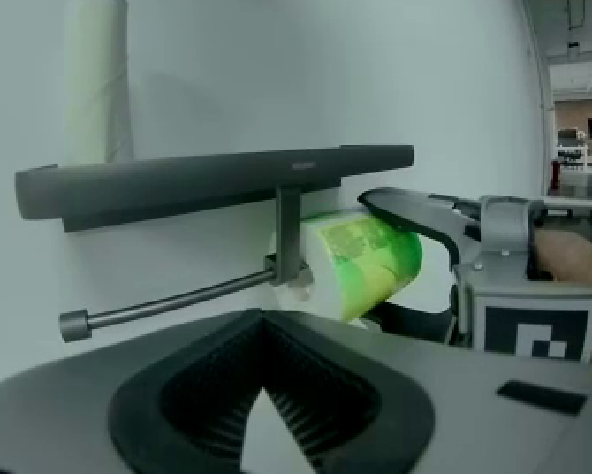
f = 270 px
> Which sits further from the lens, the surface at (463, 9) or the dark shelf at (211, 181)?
the surface at (463, 9)
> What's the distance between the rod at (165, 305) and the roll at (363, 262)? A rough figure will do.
5 in
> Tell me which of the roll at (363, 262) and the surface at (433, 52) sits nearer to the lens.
the roll at (363, 262)
